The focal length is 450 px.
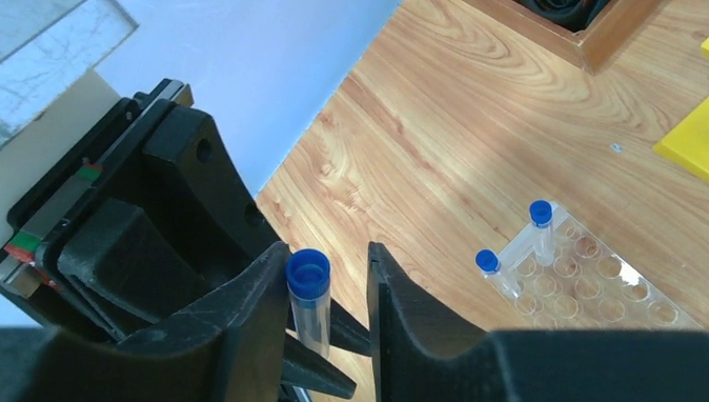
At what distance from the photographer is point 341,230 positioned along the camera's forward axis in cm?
48.1

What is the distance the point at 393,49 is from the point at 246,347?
462 millimetres

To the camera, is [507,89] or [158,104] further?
[507,89]

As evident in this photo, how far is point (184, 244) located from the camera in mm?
161

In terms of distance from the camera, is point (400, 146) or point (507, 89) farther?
point (400, 146)

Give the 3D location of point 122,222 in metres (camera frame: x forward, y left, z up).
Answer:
(0.113, 0.058, -0.005)

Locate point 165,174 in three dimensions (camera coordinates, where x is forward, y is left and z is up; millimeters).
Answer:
(135, 57, 8)

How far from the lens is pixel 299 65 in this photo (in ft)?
1.758

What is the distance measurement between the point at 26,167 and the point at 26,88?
52 millimetres

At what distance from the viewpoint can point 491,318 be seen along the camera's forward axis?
36.5 cm

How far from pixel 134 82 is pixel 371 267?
44.5cm

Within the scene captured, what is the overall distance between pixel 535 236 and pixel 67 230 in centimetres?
32.3

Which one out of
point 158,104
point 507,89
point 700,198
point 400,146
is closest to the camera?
point 158,104

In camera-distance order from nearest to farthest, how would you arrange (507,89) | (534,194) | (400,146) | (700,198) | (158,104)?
(158,104)
(700,198)
(534,194)
(507,89)
(400,146)

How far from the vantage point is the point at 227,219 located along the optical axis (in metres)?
0.152

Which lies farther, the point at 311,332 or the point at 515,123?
the point at 515,123

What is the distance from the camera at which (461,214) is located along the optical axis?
402 millimetres

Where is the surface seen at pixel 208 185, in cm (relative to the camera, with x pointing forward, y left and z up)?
(14.3, 4.6, 0.5)

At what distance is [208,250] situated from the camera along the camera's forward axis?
0.161 meters

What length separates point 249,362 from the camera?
8.3 centimetres

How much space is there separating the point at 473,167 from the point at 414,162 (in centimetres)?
6.3

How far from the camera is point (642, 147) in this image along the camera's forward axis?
0.327 m

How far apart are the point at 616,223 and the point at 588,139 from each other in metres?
0.069
